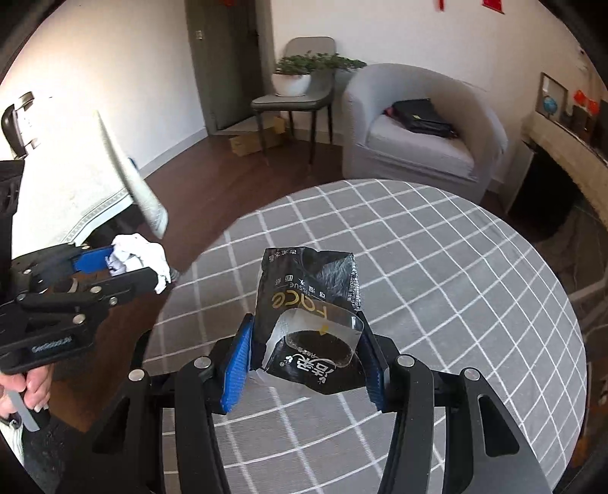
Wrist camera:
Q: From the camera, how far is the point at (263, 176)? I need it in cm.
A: Roughly 130.8 centimetres.
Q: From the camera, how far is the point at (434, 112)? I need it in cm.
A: Roughly 91.5 centimetres.
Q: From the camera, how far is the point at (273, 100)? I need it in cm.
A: Roughly 105.8 centimetres.
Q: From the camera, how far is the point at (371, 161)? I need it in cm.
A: Roughly 91.2 centimetres.
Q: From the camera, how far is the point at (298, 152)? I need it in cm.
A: Roughly 149.6 centimetres.
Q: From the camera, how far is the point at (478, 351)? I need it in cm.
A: Roughly 14.2 centimetres.
